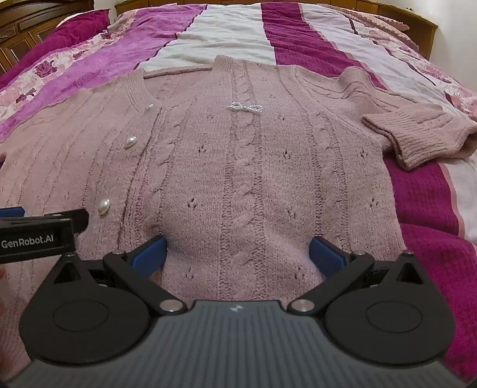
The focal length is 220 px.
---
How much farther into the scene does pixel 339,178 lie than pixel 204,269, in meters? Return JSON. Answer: {"estimate_m": 0.033}
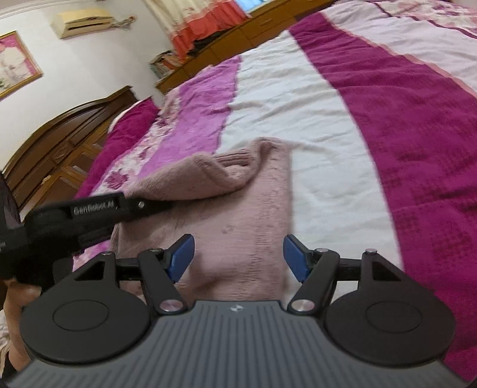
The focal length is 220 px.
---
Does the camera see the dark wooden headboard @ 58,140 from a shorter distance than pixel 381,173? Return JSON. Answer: {"estimate": false}
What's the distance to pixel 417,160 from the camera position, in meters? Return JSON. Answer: {"estimate_m": 0.167}
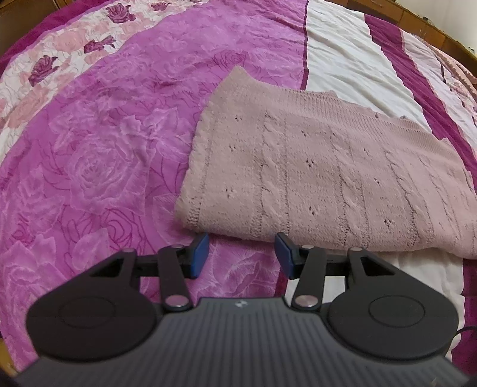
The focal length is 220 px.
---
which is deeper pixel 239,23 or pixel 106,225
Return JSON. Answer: {"estimate": "pixel 239,23"}
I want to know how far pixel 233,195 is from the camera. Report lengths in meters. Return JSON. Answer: {"estimate_m": 0.172}
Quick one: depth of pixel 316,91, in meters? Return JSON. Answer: {"estimate_m": 0.294}
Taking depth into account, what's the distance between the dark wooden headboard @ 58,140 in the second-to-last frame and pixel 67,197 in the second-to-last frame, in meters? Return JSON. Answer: {"estimate_m": 0.462}
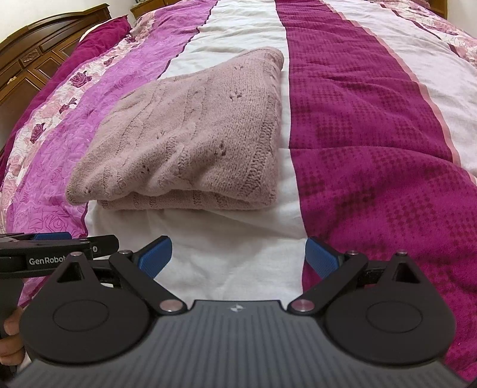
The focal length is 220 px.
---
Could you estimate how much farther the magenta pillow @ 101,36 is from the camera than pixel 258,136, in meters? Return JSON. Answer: {"estimate_m": 0.763}
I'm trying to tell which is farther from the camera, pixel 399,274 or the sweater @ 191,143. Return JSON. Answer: {"estimate": "sweater @ 191,143"}
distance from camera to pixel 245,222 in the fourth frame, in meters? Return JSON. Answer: {"estimate_m": 0.190}
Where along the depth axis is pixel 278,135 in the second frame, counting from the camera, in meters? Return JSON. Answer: {"estimate_m": 0.357}
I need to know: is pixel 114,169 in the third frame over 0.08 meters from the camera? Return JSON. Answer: {"estimate": true}
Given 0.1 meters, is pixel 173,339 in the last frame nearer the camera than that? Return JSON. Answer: {"estimate": true}
